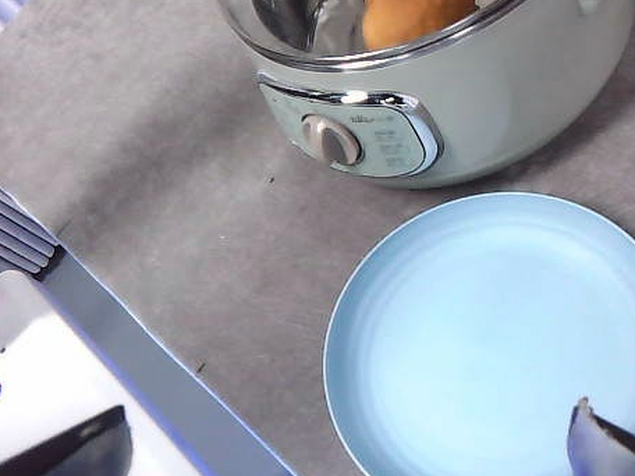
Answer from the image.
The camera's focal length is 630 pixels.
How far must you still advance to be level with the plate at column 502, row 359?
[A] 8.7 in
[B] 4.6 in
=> A
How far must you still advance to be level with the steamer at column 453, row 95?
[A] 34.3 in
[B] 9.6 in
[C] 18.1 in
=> B
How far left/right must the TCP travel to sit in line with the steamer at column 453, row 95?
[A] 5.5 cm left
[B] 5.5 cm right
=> B
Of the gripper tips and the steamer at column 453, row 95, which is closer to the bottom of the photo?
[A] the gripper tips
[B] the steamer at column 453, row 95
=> A
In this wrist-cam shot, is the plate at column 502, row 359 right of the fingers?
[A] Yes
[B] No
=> A
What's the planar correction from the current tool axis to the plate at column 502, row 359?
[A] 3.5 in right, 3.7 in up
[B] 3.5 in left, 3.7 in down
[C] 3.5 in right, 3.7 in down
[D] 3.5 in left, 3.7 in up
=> C
